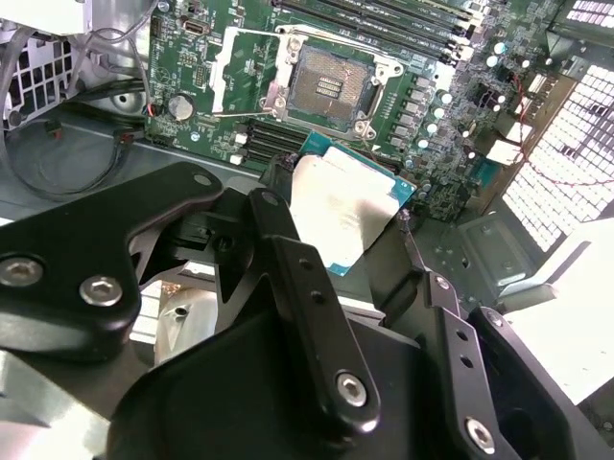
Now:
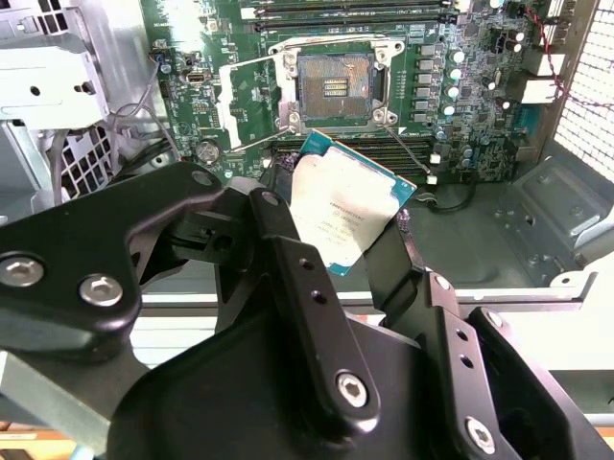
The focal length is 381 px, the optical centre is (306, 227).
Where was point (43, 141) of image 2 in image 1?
[0, 33]
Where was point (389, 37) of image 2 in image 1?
[393, 58]
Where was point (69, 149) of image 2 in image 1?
[26, 52]
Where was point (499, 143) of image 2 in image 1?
[454, 187]
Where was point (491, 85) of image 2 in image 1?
[465, 133]
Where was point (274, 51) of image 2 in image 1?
[282, 30]
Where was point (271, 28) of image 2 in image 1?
[286, 7]
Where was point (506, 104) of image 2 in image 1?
[471, 154]
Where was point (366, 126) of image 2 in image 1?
[344, 134]
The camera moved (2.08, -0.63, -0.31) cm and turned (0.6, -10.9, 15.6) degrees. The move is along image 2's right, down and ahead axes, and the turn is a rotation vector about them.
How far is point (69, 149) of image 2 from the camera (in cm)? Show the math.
In image 1: (26, 52)
Lens distortion: small
With the camera's turn undone = (26, 52) rotated by (-0.6, 10.9, -15.6) degrees = (95, 139)
Shift in x = 95 - 69 = 26 px
Pixels from centre = 95 - 306 = -211 px
Depth = (focal length × move right - pixels from centre × move ahead) / shift = (381 × 2.08 - (-211) × (-0.31)) / 26 = (792.48 - 65.41) / 26 = 727.07 / 26 = 28.0 cm
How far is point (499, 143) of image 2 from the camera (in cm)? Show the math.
In image 1: (454, 187)
Lens distortion: small
With the camera's turn undone = (454, 187) rotated by (-0.6, 10.9, -15.6) degrees = (526, 135)
Shift in x = 526 - 499 = 27 px
Pixels from centre = 526 - 306 = 220 px
Depth = (focal length × move right - pixels from centre × move ahead) / shift = (381 × 2.08 - 220 × (-0.31)) / 27 = (792.48 - (-68.2)) / 27 = 860.68 / 27 = 31.9 cm
